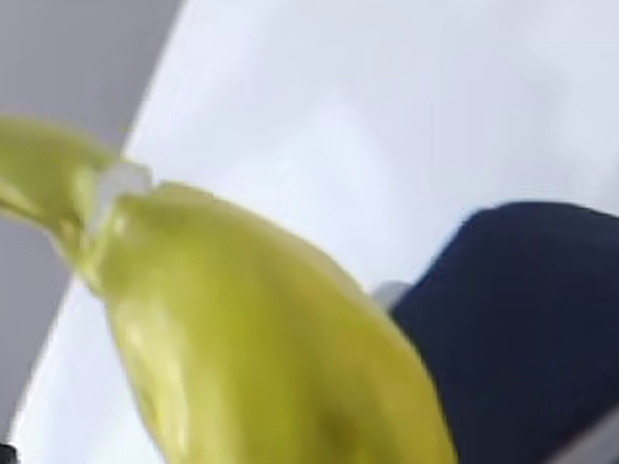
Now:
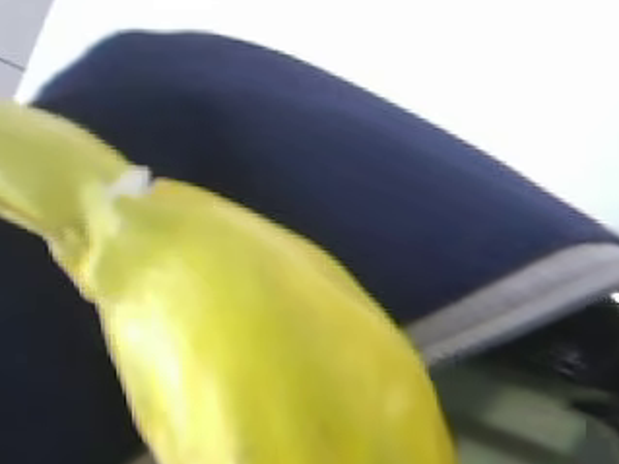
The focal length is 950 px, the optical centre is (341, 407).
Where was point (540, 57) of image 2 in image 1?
[591, 155]
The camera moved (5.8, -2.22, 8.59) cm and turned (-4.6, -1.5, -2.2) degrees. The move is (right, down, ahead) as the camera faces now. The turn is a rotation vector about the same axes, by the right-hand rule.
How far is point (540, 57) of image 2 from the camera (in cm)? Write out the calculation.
Match in image 1: (591, 155)
Lens distortion: small
Without the rotation = (591, 155) rotated by (4.6, 1.5, 2.2) degrees = (636, 80)
Shift in x = 636 − 540 = 96 px
Pixels from centre = 636 − 341 = 295 px
Depth = (focal length × move right − pixels from centre × move ahead) ÷ shift = (950 × 5.8 − 295 × 8.59) ÷ 96 = (5510 − 2534.05) ÷ 96 = 2975.95 ÷ 96 = 31.0 cm
